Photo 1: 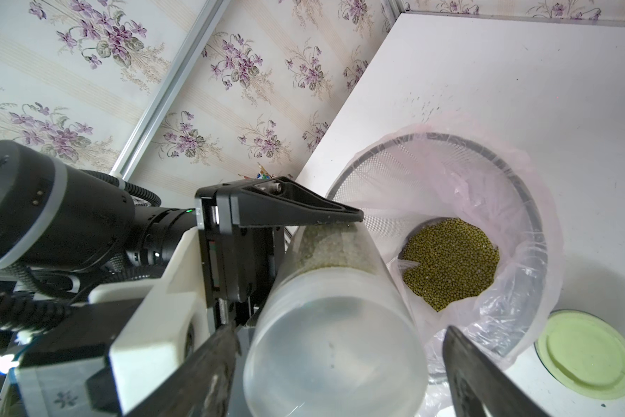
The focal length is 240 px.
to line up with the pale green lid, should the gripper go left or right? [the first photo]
right
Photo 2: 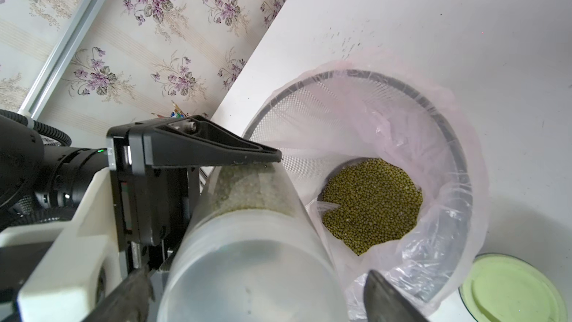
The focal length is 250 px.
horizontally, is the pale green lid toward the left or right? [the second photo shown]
right
